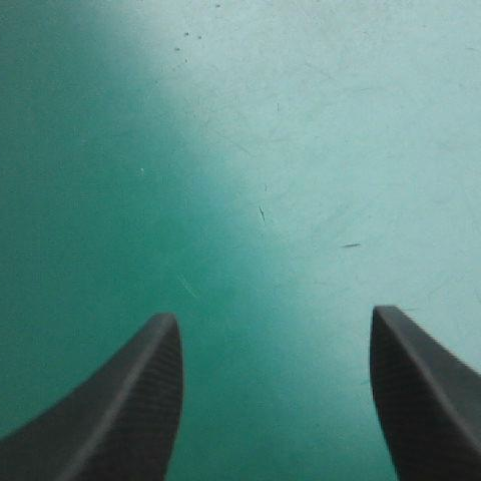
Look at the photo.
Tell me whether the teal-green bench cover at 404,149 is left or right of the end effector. right
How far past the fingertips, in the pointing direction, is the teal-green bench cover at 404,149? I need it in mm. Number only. 151
